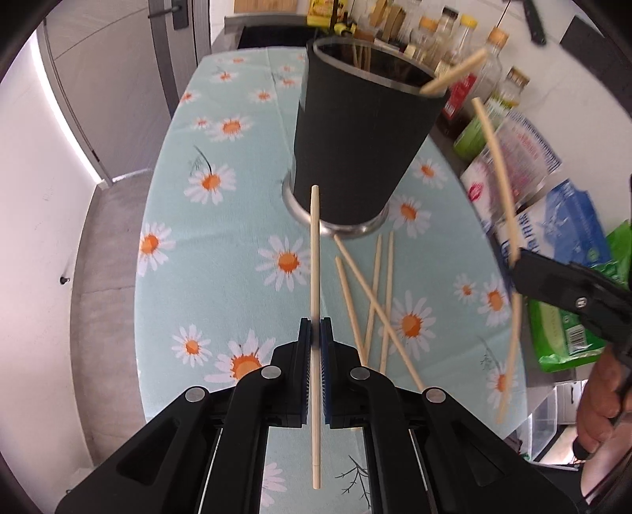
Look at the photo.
<question>Find out if the spot at pixel (268, 248) is farther than 0.12 m from the camera
Write 1 for yes and 0 for no.</question>
<answer>1</answer>
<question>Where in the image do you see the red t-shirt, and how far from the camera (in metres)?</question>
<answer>I can't answer that: there isn't a red t-shirt in the photo.</answer>
<question>Give a pixel on the daisy tablecloth, and its distance along the optical axis in metres.</question>
<answer>(237, 198), 0.246 m</answer>
